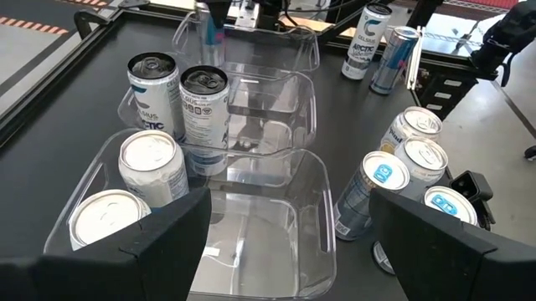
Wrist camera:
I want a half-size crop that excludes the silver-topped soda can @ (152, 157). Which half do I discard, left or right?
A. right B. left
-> B. left
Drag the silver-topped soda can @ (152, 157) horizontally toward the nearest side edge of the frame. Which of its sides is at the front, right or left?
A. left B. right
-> A. left
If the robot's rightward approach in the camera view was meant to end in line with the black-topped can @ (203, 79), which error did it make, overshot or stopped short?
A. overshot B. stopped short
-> A. overshot
